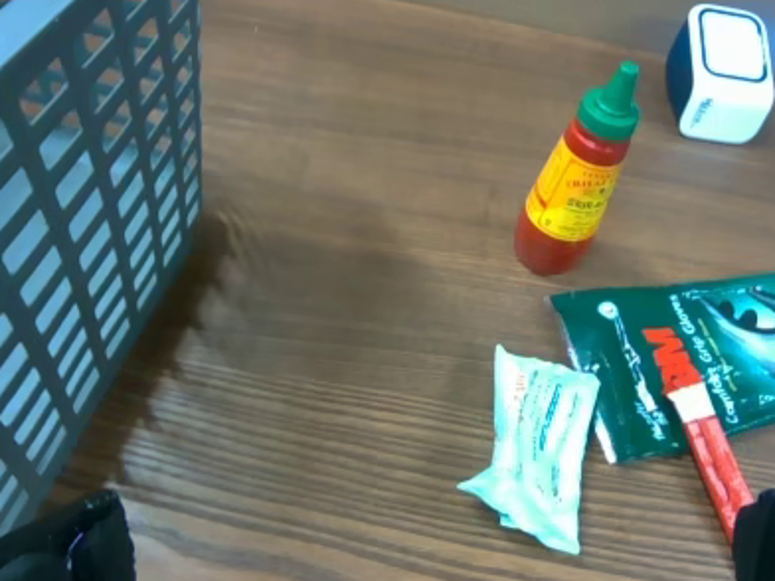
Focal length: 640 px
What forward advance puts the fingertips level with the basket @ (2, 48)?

About 13.0cm.

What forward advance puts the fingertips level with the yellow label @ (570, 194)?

About 37.7cm.

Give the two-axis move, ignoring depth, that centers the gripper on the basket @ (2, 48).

Left by 13.0cm, then up by 5.5cm.

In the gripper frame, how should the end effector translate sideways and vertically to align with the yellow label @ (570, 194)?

Right by 9.1cm, then down by 6.6cm.

